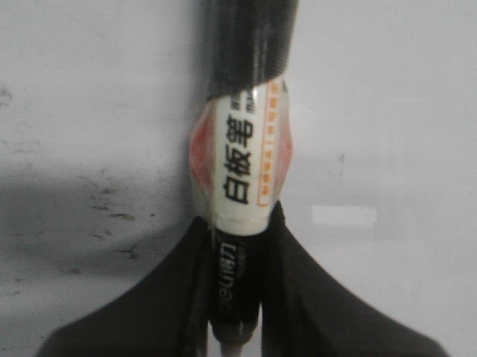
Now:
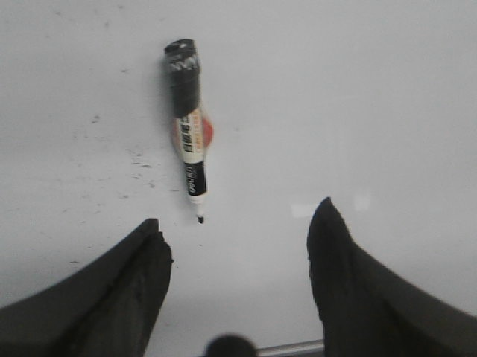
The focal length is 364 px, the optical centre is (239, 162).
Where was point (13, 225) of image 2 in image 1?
out of view
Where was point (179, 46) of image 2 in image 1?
out of view
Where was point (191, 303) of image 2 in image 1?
out of view
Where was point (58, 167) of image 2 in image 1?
out of view
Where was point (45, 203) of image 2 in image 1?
out of view
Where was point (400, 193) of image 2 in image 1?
out of view
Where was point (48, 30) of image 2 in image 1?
out of view
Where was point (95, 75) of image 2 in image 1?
out of view
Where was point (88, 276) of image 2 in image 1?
on the gripper
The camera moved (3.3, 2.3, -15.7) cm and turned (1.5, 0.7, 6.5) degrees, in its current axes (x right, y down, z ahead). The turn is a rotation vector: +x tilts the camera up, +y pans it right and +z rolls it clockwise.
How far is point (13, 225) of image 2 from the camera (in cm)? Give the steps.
Same point in image 1: out of view, so can't triangulate
Depth by eye ≈ 29.4 cm
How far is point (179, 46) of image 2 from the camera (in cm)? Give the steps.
Same point in image 1: out of view, so can't triangulate
Depth by eye ≈ 22.4 cm
